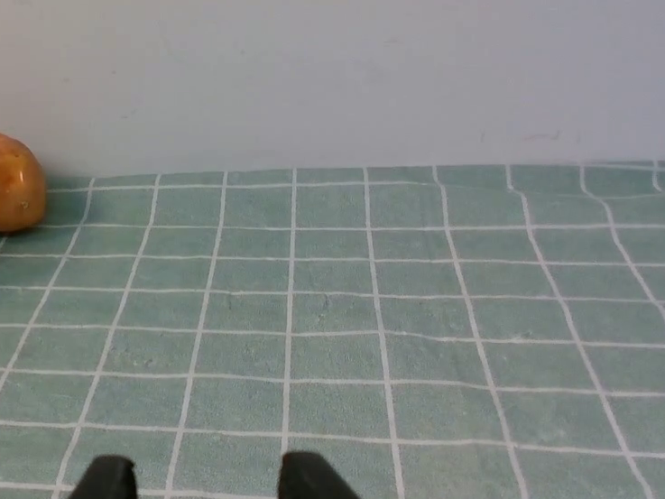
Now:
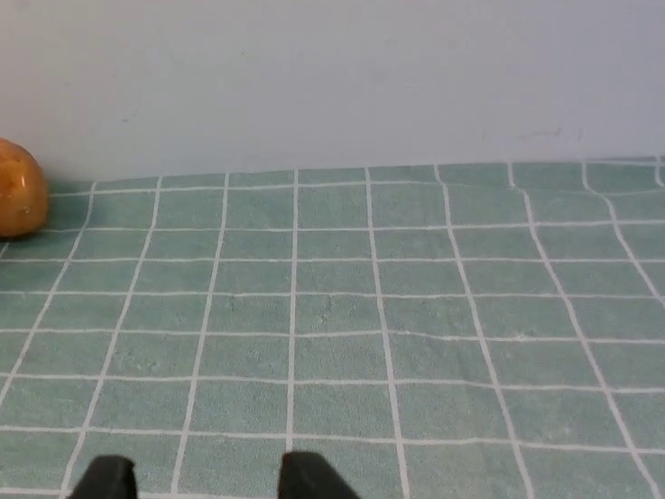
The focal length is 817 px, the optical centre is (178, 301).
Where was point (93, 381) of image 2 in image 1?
[89, 377]
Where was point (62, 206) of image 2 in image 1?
[60, 201]
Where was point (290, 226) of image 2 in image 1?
[288, 225]
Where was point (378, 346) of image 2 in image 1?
[375, 347]
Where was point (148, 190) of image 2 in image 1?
[146, 187]
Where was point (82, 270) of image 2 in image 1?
[79, 266]
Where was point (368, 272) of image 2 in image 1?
[365, 273]
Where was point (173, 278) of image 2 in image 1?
[170, 275]
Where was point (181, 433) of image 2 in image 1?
[177, 430]
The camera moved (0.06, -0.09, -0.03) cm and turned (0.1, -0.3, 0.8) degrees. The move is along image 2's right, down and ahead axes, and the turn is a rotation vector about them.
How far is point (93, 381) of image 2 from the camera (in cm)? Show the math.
In image 1: (89, 377)
Lens distortion: small
With the camera's turn undone = (89, 377) rotated by (-0.1, 0.3, -0.8) degrees = (94, 380)
Shift in x = 94 − 93 = 1 px, too small to triangulate
Depth ≈ 38.2 cm
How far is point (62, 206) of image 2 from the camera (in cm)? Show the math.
In image 1: (60, 201)
Lens distortion: small
With the camera's turn undone = (60, 201) rotated by (-0.1, 0.3, -0.8) degrees = (63, 204)
Shift in y = 204 − 206 = -2 px, too small to triangulate
Depth ≈ 56.6 cm
